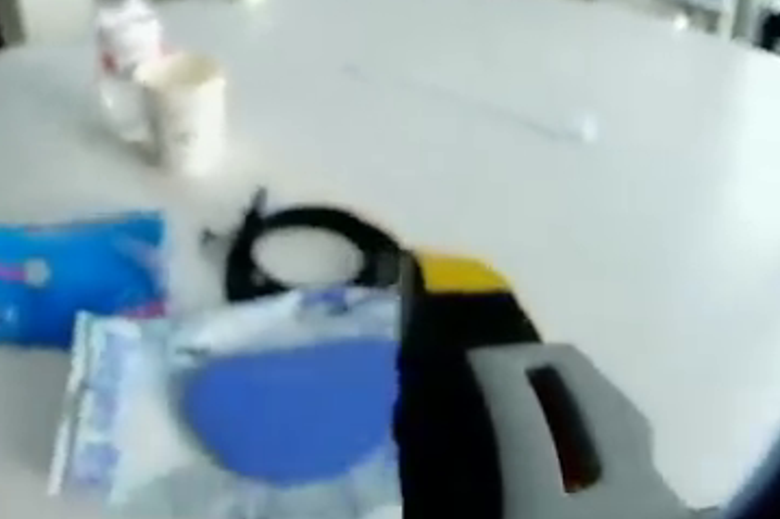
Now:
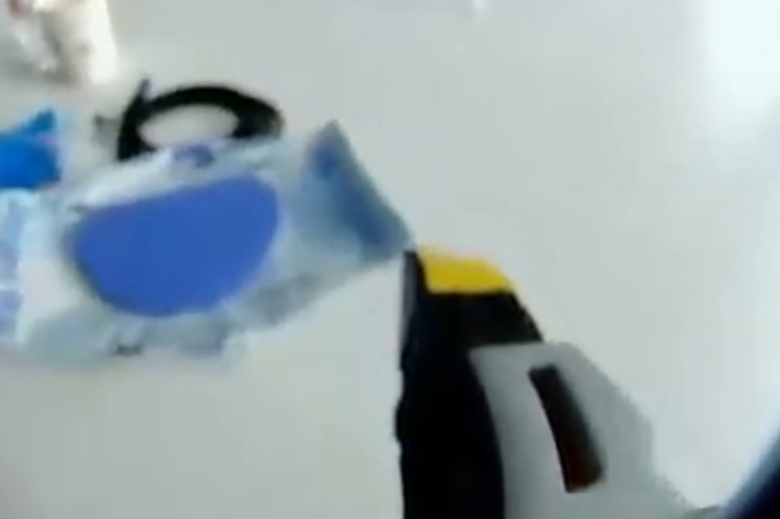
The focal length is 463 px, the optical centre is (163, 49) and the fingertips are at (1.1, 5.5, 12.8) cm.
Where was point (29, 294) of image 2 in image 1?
[129, 447]
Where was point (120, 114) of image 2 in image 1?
[232, 231]
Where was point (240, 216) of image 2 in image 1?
[373, 376]
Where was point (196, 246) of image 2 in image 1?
[330, 413]
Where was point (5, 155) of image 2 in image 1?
[93, 261]
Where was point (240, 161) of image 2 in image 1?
[375, 315]
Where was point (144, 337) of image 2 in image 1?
[268, 512]
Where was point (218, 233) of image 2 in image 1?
[349, 395]
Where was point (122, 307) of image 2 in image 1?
[240, 474]
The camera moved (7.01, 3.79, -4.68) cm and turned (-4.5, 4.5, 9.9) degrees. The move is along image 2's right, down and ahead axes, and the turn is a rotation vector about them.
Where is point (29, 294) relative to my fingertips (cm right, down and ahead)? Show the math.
Same point in image 1: (129, 447)
Lens distortion: too large to triangulate
Depth ≈ 20.4 cm
Right of the camera ≈ -6.8 cm
Down from the camera ≈ 12.4 cm
Offset = (right, down, depth) − fingertips = (-6.8, 12.4, 20.4) − (1.1, 5.5, 12.8) = (-7.9, 6.9, 7.6) cm
Between the fingers? no
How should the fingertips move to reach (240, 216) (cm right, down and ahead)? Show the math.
Same point in image 1: (373, 376)
Lens distortion: too large to triangulate
Depth ≈ 22.2 cm
Right of the camera ≈ 3.9 cm
Down from the camera ≈ 8.4 cm
Offset = (right, down, depth) − fingertips = (3.9, 8.4, 22.2) − (1.1, 5.5, 12.8) = (2.8, 2.9, 9.4) cm
Between the fingers? no
